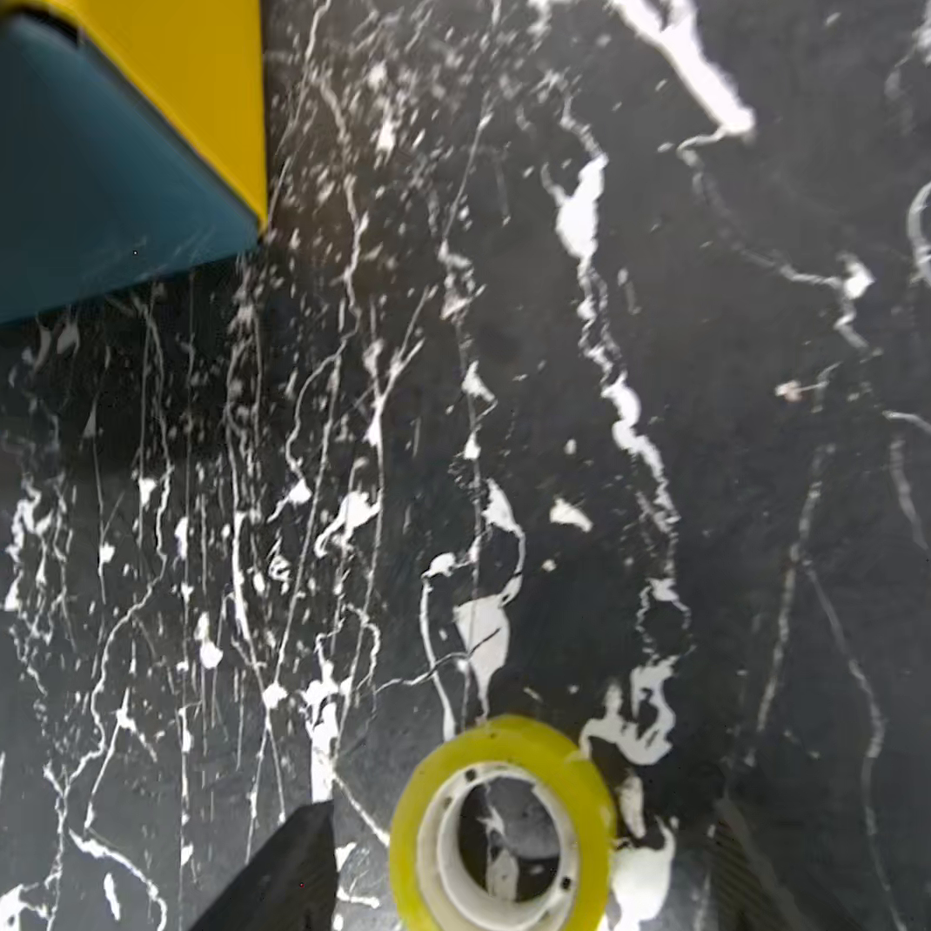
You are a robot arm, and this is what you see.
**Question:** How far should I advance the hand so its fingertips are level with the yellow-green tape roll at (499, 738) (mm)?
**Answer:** 29 mm along the approach axis.

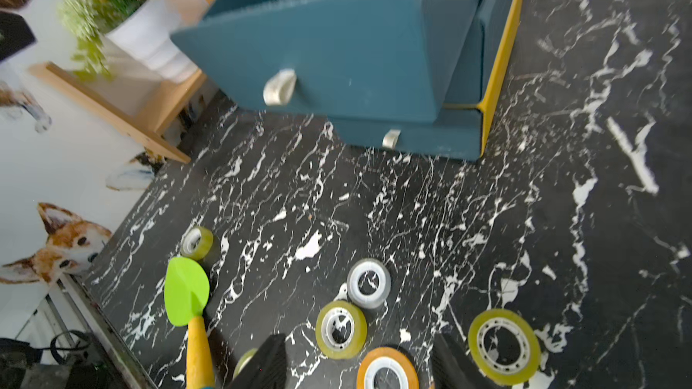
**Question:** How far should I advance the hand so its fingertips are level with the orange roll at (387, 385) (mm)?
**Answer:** 74 mm along the approach axis.

